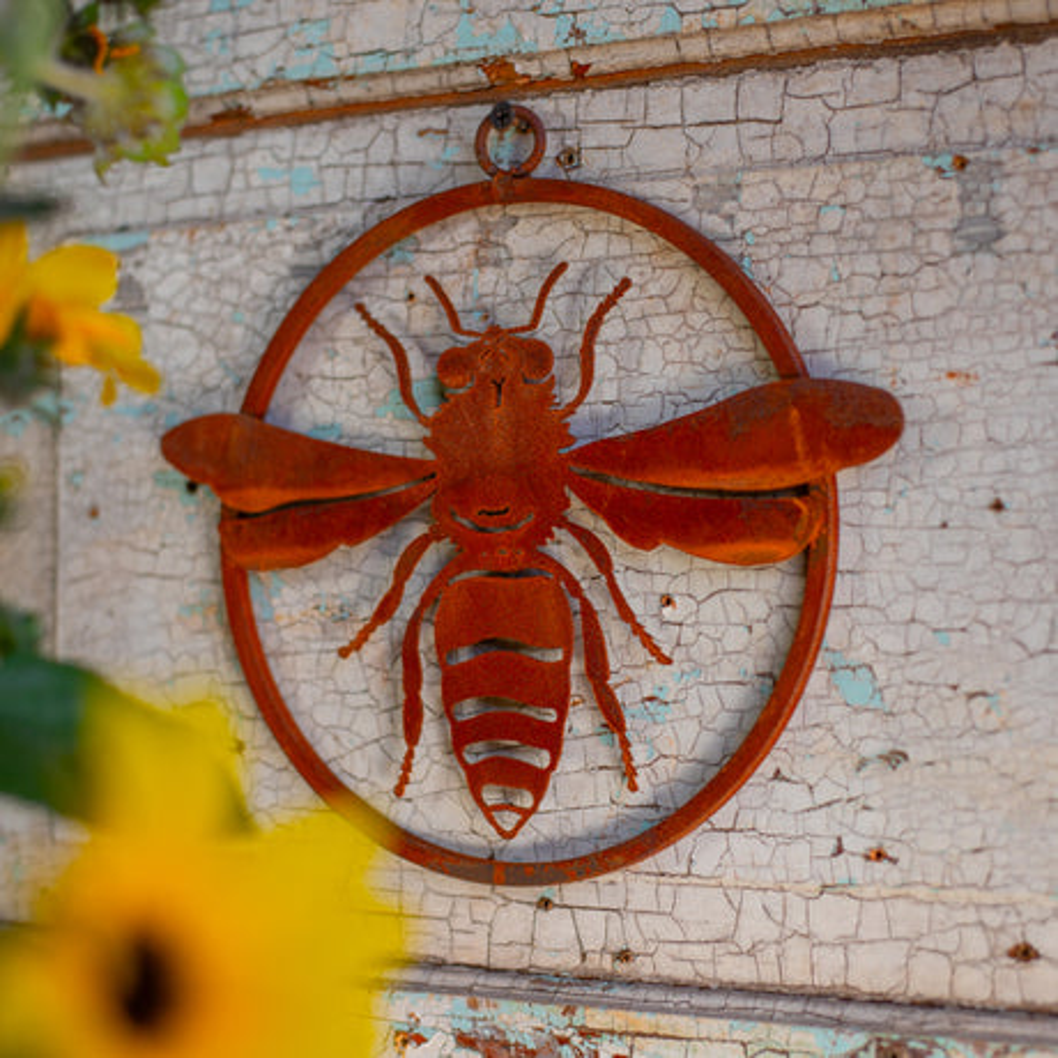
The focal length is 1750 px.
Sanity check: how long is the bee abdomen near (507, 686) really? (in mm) I'd guess 93 millimeters.
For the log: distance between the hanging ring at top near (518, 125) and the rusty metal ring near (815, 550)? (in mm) Roughly 192 millimeters.
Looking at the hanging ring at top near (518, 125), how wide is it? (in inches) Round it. Just about 1 inch.
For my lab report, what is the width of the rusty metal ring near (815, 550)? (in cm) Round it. It measures about 25 centimeters.
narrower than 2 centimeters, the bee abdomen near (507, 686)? No
